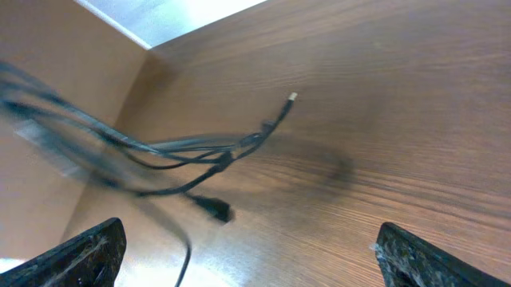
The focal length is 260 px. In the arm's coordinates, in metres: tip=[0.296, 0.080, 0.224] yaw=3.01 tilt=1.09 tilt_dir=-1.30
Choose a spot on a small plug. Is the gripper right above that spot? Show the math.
Small plug: at (217, 207)
Going straight down, the gripper lands at: (397, 271)
Offset right in the image ≈ -0.262 m
Offset up in the image ≈ 0.111 m
Image right, in the arm's axes = (cos(yaw), sin(yaw)) = (cos(3.01), sin(3.01)) = (-0.991, 0.131)
Image up, in the arm's axes = (-sin(yaw), cos(yaw)) = (-0.131, -0.991)
Move = offset right * image right + offset up * image up = -0.262 * (-0.991, 0.131) + 0.111 * (-0.131, -0.991) = (0.245, -0.144) m
Goal = tip + move = (0.296, 0.080) + (0.245, -0.144) = (0.541, -0.064) m
Length of the move = sqrt(0.245^2 + (-0.144)^2) = 0.284 m
Lined up (within 0.02 m)? 0.284 >= 0.02, so no
